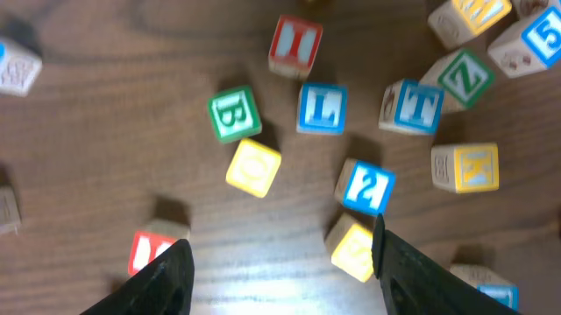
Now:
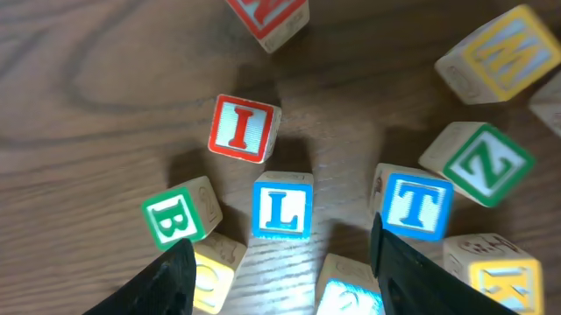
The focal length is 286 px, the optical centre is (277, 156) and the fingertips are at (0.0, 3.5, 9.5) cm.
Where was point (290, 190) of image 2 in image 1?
[330, 93]
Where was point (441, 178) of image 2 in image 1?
[436, 87]
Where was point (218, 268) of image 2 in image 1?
[268, 155]
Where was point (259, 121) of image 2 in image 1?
[310, 38]
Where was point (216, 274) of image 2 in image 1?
[265, 164]
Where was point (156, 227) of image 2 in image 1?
[218, 122]
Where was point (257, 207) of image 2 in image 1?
[303, 107]
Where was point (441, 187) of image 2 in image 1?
[436, 93]
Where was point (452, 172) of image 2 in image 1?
[444, 82]
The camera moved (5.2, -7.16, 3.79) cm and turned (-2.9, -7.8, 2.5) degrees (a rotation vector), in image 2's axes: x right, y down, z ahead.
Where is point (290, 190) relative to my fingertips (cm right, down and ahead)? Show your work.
Match in image 1: (330, 93)
Lens distortion: small
With the camera's turn undone = (330, 93) rotated by (2.9, 7.8, -2.5) degrees = (369, 72)
Parallax in y = 72 - 190 = -118 px
Pixels from centre = 72 - 156 = -84 px
Depth = (focal length * move down - pixels from centre * move ahead) / parallax = (286 * (-7.16) - (-84) * 3.79) / (-118) = (-2047.76 - (-318.36)) / (-118) = -1729.4 / (-118) = 14.7 cm
Right of the camera = (x - centre x) * depth / focal length = (290 - 277) * 14.7 / 286 = 0.7 cm
Down from the camera = (y - centre y) * depth / focal length = (190 - 156) * 14.7 / 286 = 1.7 cm
From the fingertips = (right, down, depth) - fingertips = (0.7, 1.7, 14.7) - (0.0, 3.5, 9.5) = (0.7, -1.8, 5.2) cm
If I closed now, would that point be between the fingertips? no
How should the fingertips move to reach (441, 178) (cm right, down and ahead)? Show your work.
Match in image 1: (436, 87)
Lens distortion: small
With the camera's turn undone = (436, 87) rotated by (2.9, 7.8, -2.5) degrees = (491, 56)
Parallax in y = 56 - 178 = -122 px
Pixels from centre = 56 - 156 = -100 px
Depth = (focal length * move down - pixels from centre * move ahead) / parallax = (286 * (-7.16) - (-100) * 3.79) / (-122) = (-2047.76 - (-379)) / (-122) = -1668.76 / (-122) = 13.7 cm
Right of the camera = (x - centre x) * depth / focal length = (441 - 277) * 13.7 / 286 = 7.9 cm
Down from the camera = (y - centre y) * depth / focal length = (178 - 156) * 13.7 / 286 = 1.1 cm
From the fingertips = (right, down, depth) - fingertips = (7.9, 1.1, 13.7) - (0.0, 3.5, 9.5) = (7.9, -2.4, 4.2) cm
If I closed now, would that point be between the fingertips? no
